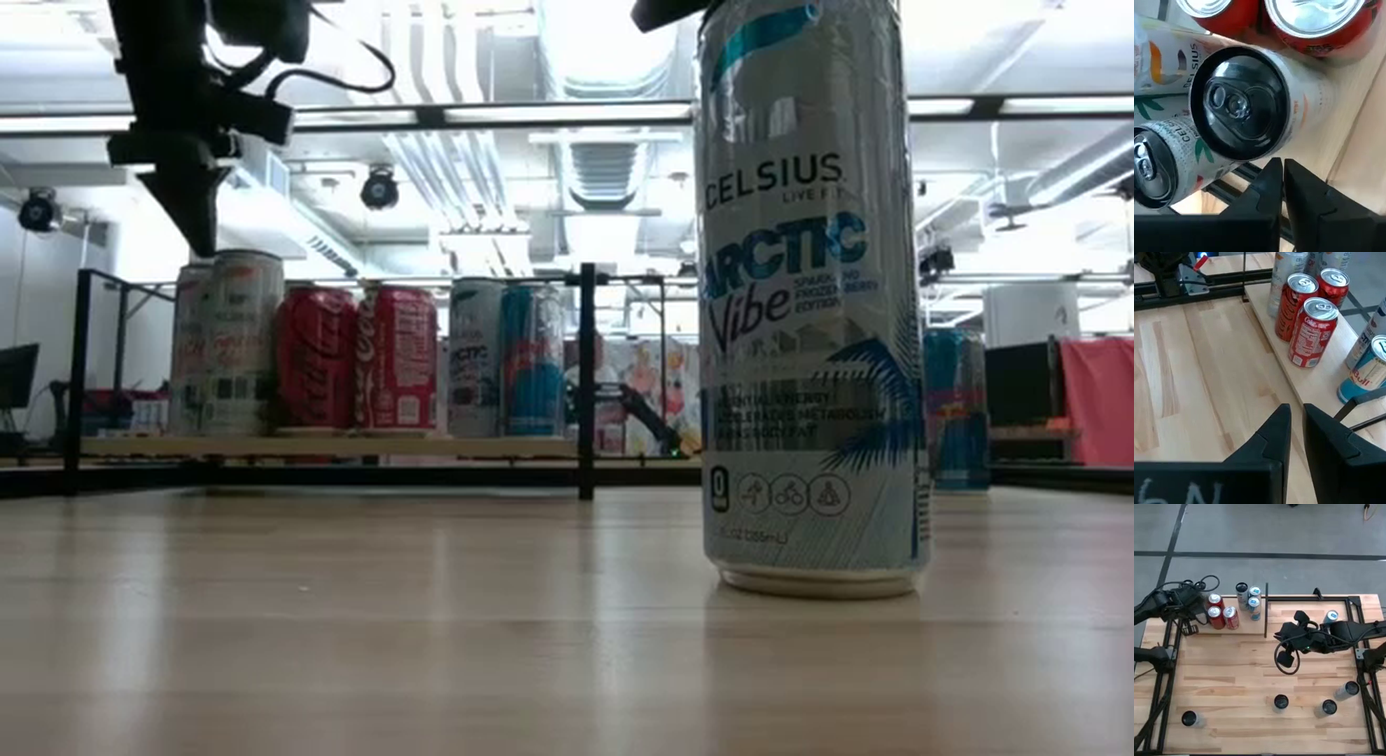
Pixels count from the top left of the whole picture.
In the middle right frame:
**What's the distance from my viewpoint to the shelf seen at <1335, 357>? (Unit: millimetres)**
It's 459 millimetres away.

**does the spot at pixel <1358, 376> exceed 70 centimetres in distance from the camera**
nope

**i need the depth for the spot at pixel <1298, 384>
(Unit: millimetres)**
The camera is 417 millimetres from the spot at pixel <1298, 384>.

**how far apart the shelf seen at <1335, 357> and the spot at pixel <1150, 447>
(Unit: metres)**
Close to 0.373 metres.

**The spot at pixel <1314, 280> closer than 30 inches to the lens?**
yep

